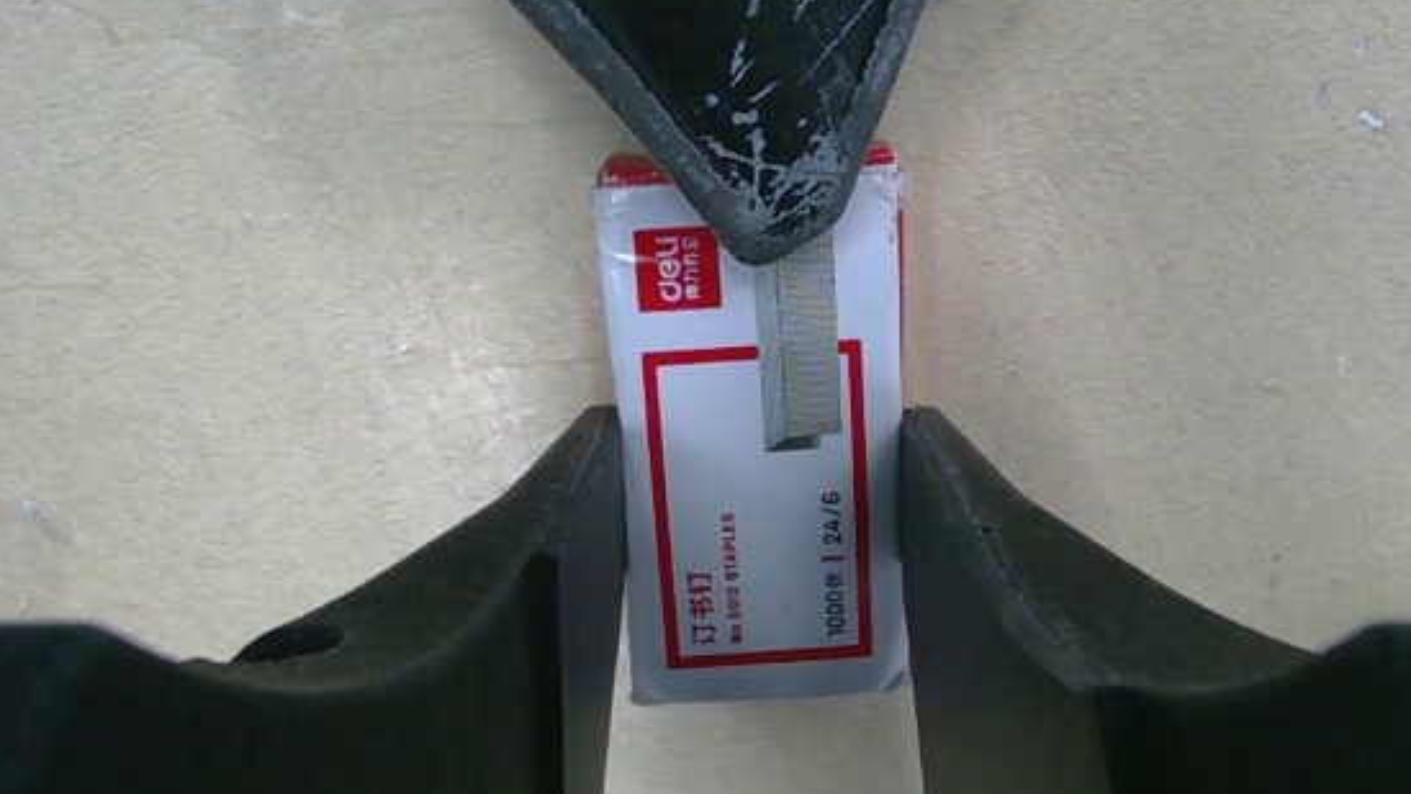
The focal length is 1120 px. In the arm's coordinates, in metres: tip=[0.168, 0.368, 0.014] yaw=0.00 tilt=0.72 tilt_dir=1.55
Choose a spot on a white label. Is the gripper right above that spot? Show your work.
White label: pixel (756, 453)
Going straight down, the gripper lands at: (764, 427)
Offset right in the image ~ -0.001 m
Offset up in the image ~ 0.000 m
Image right, in the arm's axes = (cos(yaw), sin(yaw)) = (cos(0.00), sin(0.00)) = (1.000, 0.000)
Image up, in the arm's axes = (-sin(yaw), cos(yaw)) = (0.000, 1.000)
Move = offset right * image right + offset up * image up = -0.001 * (1.000, 0.000) + 0.000 * (0.000, 1.000) = (-0.001, 0.000) m
Target = tip + move = (0.168, 0.368) + (-0.001, 0.000) = (0.167, 0.368) m
Distance to move = sqrt((-0.001)**2 + 0.000**2) = 0.001 m
Lined up (within 0.02 m)? 0.001 < 0.02, so yes
